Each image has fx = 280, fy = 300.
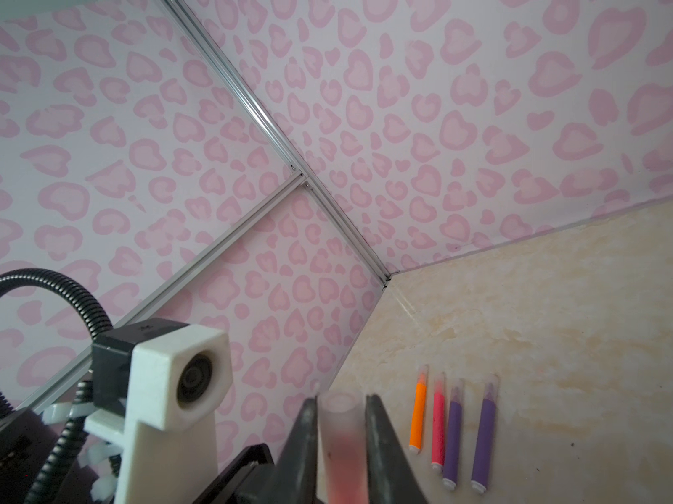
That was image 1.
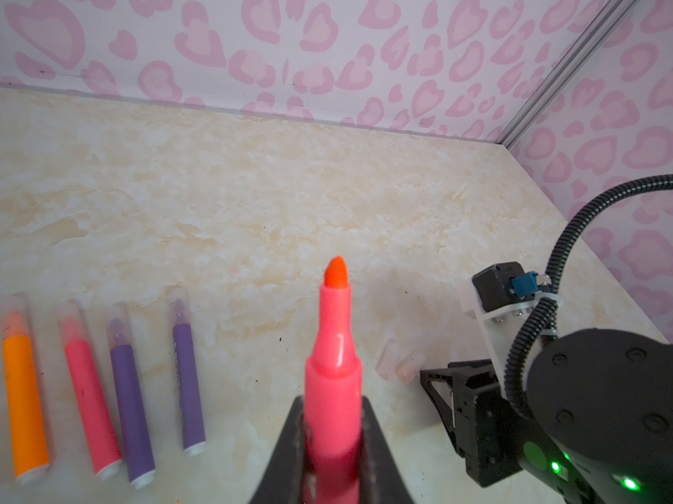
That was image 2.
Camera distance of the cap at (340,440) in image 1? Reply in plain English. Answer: The depth is 9.2 cm.
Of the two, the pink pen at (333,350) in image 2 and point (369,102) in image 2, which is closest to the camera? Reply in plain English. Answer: The pink pen at (333,350) in image 2 is nearer.
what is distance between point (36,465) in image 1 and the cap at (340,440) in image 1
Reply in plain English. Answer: Roughly 16.1 cm in a straight line.
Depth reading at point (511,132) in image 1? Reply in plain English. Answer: Roughly 50.5 cm from the viewpoint.
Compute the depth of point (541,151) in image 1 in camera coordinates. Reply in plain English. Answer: 49.5 cm from the camera.
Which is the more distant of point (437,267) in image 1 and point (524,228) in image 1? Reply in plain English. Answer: That's point (437,267) in image 1.
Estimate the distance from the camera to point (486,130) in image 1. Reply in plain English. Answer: It's roughly 52.6 cm from the lens.
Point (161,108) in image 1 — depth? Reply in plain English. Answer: Depth: 66.6 cm.
